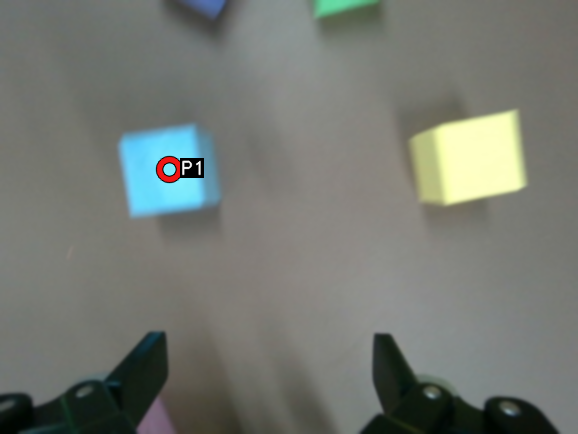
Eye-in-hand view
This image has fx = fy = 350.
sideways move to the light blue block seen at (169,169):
left 0.087 m
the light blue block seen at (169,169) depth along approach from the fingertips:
0.120 m
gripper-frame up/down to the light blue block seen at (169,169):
up 0.093 m
